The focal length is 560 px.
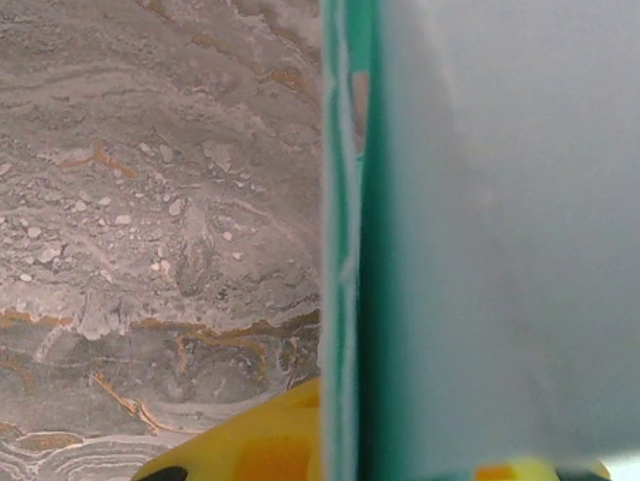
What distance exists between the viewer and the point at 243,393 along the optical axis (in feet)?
0.613

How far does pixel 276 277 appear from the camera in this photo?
186mm

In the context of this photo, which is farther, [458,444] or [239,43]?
[239,43]

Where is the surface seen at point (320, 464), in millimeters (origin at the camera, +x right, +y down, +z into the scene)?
(0, 28, 72)

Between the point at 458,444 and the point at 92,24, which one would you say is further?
the point at 92,24

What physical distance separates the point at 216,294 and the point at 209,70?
7.1 centimetres

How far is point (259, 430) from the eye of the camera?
7.4 cm

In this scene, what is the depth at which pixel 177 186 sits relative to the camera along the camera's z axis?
0.578ft

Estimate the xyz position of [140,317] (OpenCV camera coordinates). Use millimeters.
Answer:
(-55, 24, 177)

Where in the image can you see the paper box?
(551, 174)

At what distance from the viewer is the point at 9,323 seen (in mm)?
169

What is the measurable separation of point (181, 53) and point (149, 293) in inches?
2.97

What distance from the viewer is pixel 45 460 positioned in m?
0.175

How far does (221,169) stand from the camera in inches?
7.03

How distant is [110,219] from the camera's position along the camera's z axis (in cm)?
17.3

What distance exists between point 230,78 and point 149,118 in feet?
0.093

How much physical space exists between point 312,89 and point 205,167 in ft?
0.143

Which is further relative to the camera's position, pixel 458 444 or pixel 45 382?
pixel 45 382
